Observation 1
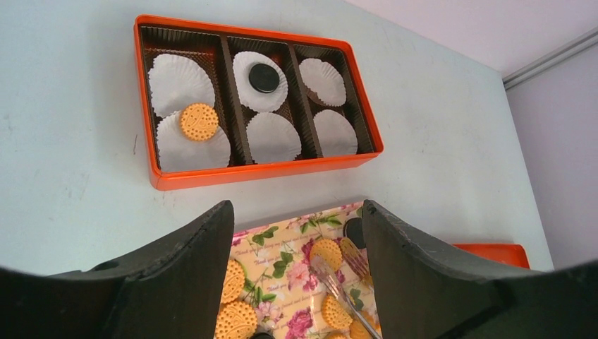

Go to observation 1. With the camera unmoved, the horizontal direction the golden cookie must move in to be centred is right.
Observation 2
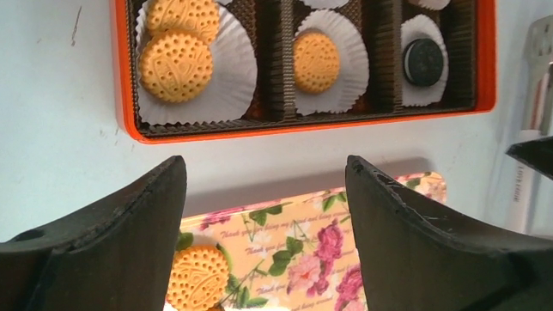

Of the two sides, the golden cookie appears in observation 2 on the left.
